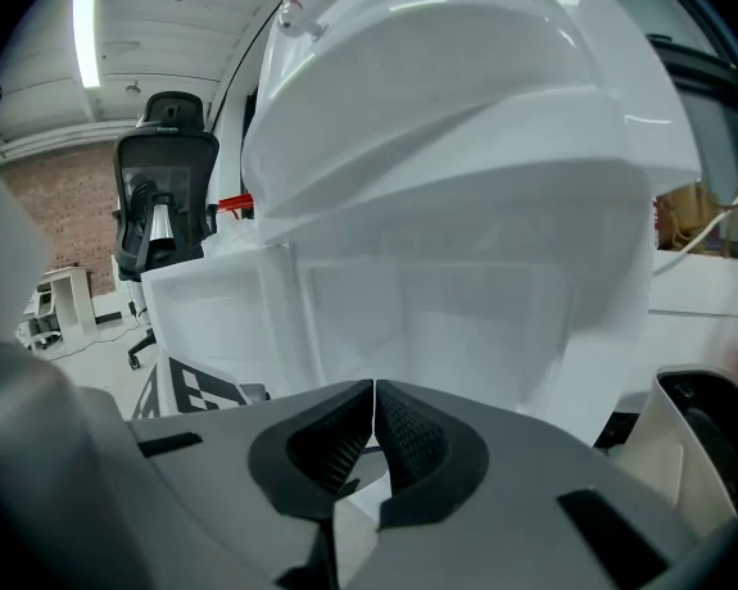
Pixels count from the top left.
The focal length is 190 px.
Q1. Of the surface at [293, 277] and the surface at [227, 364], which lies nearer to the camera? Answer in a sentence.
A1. Between the surface at [293, 277] and the surface at [227, 364], the one closer to the camera is the surface at [293, 277].

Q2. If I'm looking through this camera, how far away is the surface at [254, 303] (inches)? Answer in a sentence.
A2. Measured from the camera, the surface at [254, 303] is 9.7 in away.

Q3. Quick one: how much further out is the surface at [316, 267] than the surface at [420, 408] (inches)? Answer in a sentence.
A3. Relative to the camera, the surface at [316, 267] is deeper than the surface at [420, 408] by 5.7 in.

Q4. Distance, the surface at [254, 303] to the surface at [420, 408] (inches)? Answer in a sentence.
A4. Going straight from the surface at [254, 303] to the surface at [420, 408] covers 9.8 in.

